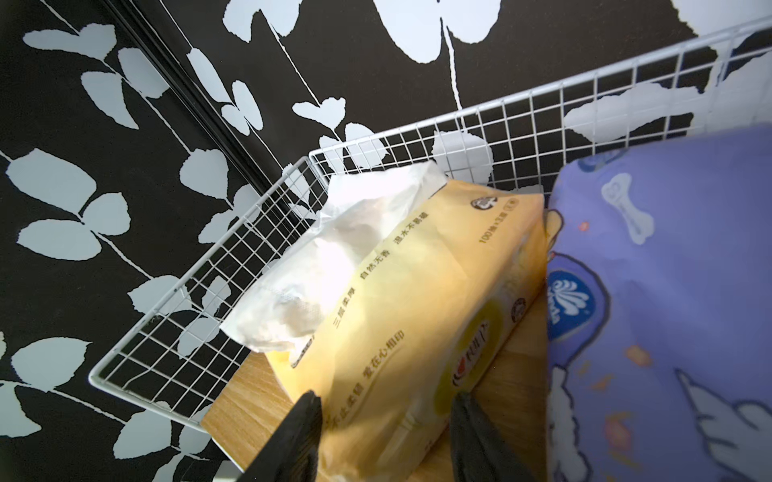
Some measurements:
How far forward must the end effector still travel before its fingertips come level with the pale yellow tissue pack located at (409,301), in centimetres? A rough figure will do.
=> 2cm
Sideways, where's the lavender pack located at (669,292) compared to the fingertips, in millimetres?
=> 75mm to the right
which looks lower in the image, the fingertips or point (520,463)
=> point (520,463)
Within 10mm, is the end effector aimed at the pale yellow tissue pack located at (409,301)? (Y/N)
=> N
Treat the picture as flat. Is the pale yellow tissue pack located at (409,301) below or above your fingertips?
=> above
